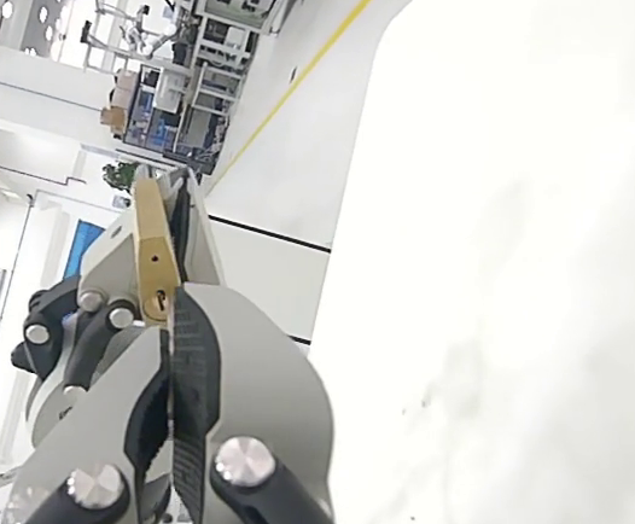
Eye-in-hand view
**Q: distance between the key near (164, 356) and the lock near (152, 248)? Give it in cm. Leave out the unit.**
6

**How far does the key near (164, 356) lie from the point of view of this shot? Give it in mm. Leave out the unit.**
106

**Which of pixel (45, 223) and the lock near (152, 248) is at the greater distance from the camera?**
pixel (45, 223)

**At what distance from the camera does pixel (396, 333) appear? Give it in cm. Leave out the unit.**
44

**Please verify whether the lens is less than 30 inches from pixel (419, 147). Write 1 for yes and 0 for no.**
1

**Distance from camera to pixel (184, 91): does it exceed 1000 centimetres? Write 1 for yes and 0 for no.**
0

